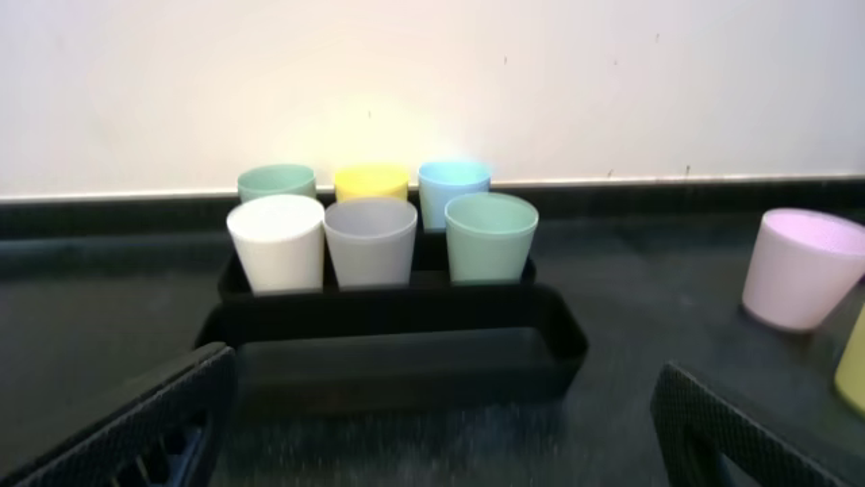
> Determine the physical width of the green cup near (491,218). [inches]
The green cup near (491,218): about 2.6 in.
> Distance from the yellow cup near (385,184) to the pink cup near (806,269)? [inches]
Around 14.1 in, point to point.
